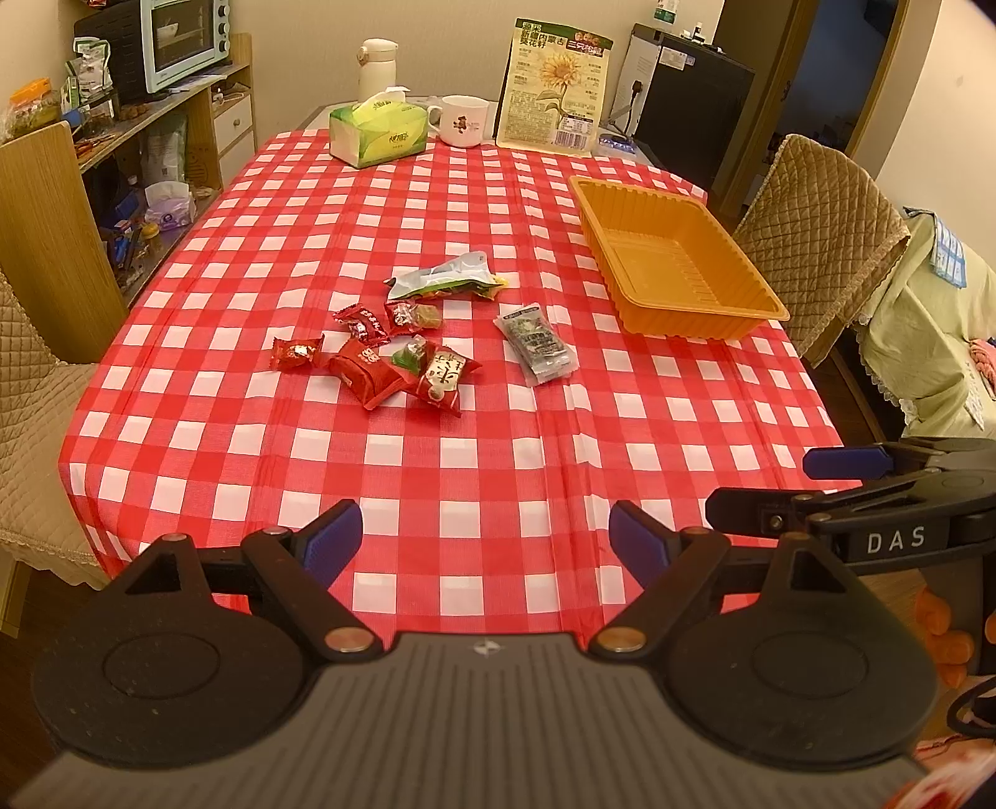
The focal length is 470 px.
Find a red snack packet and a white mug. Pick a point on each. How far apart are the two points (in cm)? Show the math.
Red snack packet: pixel (371, 378), depth ≈ 36.3 cm
White mug: pixel (461, 113), depth ≈ 69.6 cm
Difference across the image ≈ 47.2 cm
Depth difference = 69.6 − 36.3 = 33.3 cm
Total distance = √(difference across the image² + depth difference²) = √(47.2² + 33.3²) = 57.8 cm
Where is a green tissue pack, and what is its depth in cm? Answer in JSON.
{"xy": [378, 130], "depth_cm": 61.8}
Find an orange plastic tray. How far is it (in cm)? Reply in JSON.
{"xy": [676, 274], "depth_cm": 57.4}
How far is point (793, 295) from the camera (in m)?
0.918
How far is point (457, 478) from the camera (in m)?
0.340
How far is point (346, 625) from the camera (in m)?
0.063
